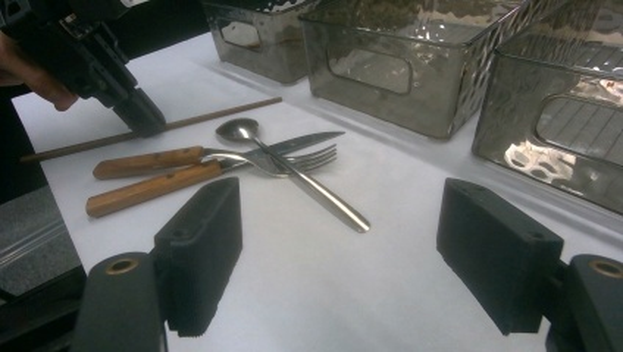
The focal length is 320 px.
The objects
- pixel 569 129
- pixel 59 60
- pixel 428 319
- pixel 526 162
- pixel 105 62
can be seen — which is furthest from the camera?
pixel 105 62

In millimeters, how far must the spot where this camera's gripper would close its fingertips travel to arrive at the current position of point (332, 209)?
102

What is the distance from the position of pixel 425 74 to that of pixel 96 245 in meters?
0.253

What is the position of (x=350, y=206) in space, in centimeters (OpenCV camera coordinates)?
(2.6, 2.0, 21.3)

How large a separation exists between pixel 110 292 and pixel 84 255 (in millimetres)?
189

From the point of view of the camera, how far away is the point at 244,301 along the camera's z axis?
17.0cm

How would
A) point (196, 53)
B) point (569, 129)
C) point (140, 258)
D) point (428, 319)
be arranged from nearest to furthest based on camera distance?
point (140, 258)
point (428, 319)
point (569, 129)
point (196, 53)

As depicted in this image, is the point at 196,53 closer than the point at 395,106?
No

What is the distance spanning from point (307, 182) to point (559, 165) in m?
0.157

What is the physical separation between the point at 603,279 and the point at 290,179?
0.193 metres

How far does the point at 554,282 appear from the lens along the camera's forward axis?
68mm

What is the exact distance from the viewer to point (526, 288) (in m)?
0.071

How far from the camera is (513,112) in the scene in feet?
0.634

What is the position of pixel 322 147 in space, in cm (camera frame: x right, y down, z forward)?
(0.9, -2.4, 26.5)

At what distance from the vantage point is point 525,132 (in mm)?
195

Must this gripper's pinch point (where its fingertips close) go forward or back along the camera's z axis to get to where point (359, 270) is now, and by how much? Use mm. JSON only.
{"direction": "forward", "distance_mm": 64}

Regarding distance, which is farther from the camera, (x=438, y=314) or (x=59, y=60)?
(x=59, y=60)

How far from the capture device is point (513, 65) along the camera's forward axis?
17.9cm

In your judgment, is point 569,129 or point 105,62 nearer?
point 569,129

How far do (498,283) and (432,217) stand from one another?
0.409 feet

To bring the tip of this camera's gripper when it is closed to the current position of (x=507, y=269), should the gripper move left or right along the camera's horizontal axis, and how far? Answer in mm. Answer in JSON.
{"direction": "right", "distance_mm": 37}

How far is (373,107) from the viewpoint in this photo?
277 millimetres

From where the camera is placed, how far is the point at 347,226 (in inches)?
7.87

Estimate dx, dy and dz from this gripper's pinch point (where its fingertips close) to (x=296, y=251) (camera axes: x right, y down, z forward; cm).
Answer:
(-1.8, 3.8, 7.8)

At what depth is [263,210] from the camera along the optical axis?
21.8 centimetres

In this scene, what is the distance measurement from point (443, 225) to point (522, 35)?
172 mm

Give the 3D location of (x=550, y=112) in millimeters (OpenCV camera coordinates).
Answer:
(135, -36, 179)
